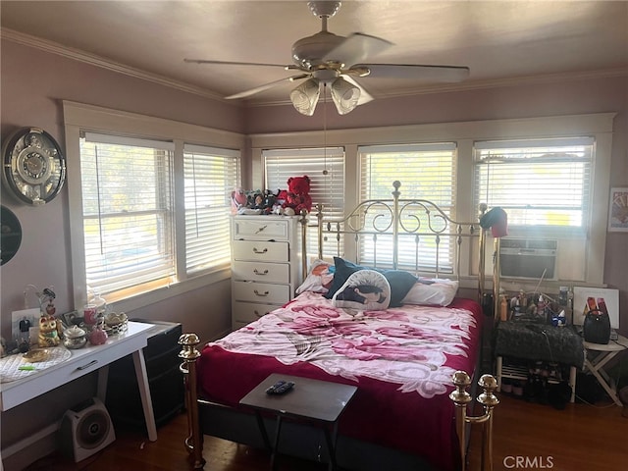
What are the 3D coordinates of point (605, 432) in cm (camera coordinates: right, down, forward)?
(185, 125, 290)

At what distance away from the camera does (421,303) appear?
3557mm

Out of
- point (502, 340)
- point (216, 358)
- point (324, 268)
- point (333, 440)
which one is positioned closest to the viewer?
point (333, 440)

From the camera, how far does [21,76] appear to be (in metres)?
2.57

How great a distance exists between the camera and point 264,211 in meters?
4.32

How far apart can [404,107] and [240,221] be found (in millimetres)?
1831

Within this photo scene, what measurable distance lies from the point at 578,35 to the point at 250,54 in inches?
77.0

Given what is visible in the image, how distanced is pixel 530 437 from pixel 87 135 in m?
3.41

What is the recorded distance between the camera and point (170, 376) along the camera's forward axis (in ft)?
10.1

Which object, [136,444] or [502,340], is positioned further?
[502,340]

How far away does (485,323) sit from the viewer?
387 centimetres

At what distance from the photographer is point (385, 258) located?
4234 mm

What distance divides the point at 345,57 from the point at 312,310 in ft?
6.30

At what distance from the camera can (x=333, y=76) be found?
7.18 ft

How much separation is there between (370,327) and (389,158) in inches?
70.3

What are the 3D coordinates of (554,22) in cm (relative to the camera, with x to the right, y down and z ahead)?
(126, -112, 239)

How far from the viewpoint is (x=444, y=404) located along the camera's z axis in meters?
2.05

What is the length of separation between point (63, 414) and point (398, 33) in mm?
3050

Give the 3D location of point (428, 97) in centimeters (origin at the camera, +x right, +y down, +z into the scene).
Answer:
(100, -121, 399)

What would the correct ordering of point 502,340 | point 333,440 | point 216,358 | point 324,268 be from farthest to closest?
point 324,268
point 502,340
point 216,358
point 333,440

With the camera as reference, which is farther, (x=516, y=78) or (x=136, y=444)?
(x=516, y=78)

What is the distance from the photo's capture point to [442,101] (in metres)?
3.95

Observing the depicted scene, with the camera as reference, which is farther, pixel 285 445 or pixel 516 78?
pixel 516 78
